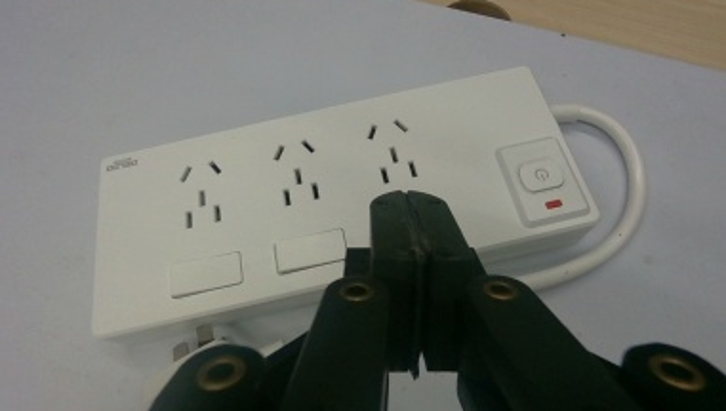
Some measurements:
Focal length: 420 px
estimated 3D distance, the surface at x=635, y=160 to the surface at x=100, y=240 (millimetres) ... 248
estimated 3D distance, the surface at x=496, y=137 to the surface at x=648, y=316 (millimetres) ... 100
estimated 3D distance, the surface at x=161, y=69 to the surface at x=6, y=366 (millimetres) ... 172
